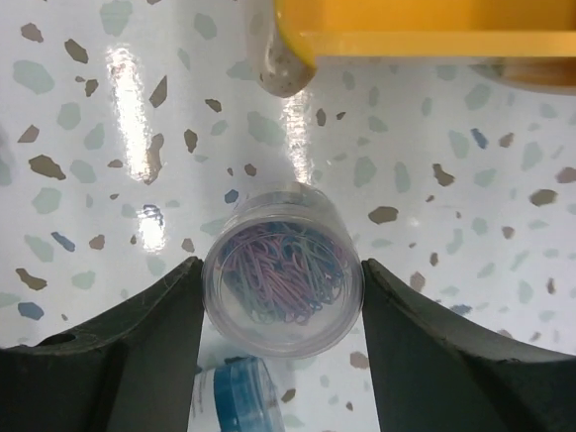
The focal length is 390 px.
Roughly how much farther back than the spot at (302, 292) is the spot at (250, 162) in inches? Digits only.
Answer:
3.9
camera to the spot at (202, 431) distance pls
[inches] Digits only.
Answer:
8.7
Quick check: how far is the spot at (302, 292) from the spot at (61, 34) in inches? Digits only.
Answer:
7.5
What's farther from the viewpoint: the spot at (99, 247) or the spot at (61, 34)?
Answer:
spot at (99, 247)
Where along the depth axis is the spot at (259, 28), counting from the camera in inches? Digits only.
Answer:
8.6
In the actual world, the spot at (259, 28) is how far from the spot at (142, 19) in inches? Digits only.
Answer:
2.5
